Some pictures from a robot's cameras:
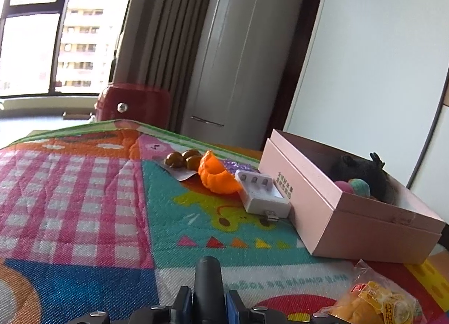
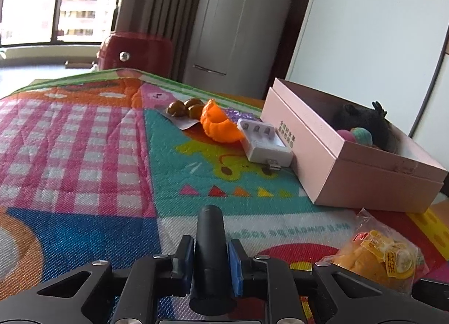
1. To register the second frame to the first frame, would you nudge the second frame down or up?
down
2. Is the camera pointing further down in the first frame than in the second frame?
no
